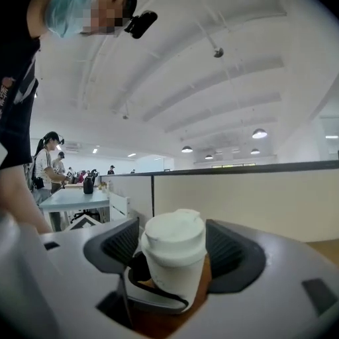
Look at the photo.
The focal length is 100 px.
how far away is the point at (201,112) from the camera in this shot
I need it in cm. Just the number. 371.7
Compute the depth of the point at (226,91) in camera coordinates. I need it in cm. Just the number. 251.3
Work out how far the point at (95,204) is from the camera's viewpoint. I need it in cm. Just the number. 81.4
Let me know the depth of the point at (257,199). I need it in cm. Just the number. 28.4
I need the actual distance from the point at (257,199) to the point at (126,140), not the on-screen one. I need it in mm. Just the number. 4588
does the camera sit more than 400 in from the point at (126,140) no
